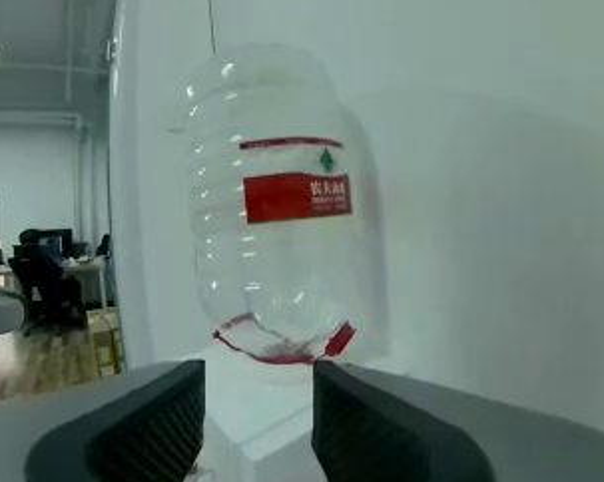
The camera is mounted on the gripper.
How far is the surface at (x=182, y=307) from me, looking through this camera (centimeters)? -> 95.2 cm
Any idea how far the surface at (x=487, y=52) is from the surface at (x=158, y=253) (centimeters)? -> 95.5 cm
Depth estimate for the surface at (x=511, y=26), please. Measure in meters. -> 0.294 m
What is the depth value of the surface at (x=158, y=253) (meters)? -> 0.905 m
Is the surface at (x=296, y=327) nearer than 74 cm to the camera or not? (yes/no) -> yes
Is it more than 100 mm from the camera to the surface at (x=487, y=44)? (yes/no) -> yes
